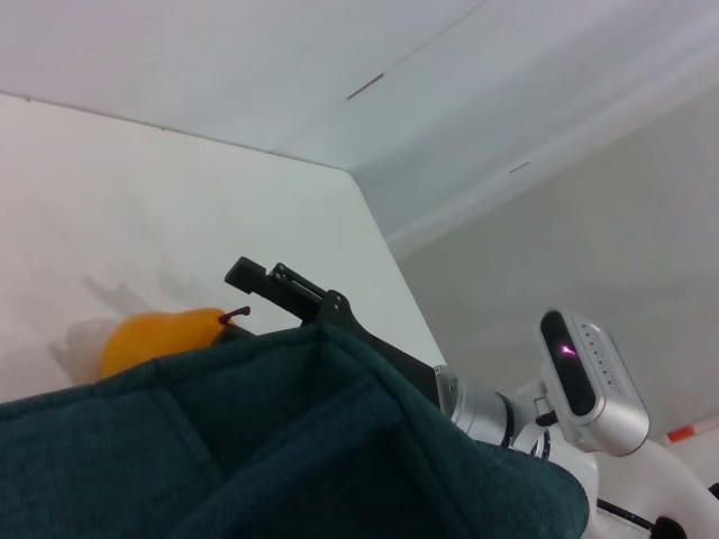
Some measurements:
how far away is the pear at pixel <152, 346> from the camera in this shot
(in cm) approx. 36.7 cm
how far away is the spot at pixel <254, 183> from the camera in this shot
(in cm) approx. 67.4 cm
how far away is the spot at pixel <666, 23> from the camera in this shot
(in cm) approx. 88.1 cm
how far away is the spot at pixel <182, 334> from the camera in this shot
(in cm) approx. 36.5 cm
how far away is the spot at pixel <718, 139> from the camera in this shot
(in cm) approx. 142.2 cm
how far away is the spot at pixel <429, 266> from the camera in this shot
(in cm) approx. 164.7 cm
